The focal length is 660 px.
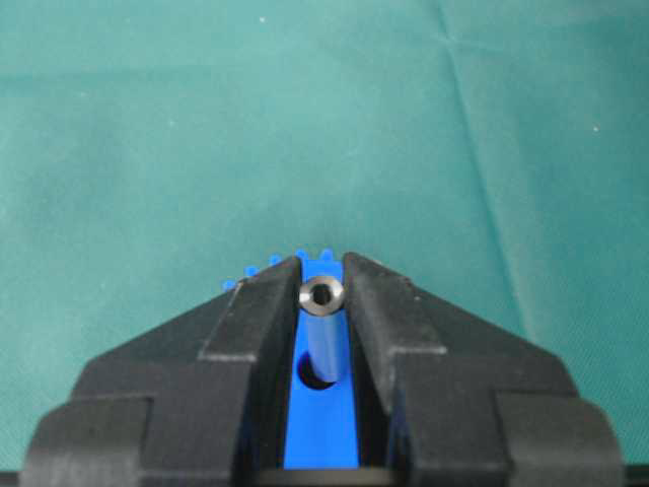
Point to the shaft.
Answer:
[322,334]

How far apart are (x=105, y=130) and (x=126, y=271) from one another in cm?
5.1

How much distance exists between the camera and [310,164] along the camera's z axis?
223mm

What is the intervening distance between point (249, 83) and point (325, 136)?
33mm

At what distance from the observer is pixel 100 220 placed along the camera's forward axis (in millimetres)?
220

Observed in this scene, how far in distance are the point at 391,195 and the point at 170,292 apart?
0.259 ft

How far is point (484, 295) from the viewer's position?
20.9 cm

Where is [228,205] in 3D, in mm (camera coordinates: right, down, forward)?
(-31, -16, 219)

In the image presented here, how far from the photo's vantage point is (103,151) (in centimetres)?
22.6

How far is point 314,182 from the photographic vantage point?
221 millimetres

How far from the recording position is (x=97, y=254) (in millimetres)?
218

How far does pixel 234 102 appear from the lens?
230 millimetres

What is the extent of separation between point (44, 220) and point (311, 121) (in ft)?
0.316

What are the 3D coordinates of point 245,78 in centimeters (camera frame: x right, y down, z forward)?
(-2.6, -6.1, 23.2)

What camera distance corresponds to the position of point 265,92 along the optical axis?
0.756ft
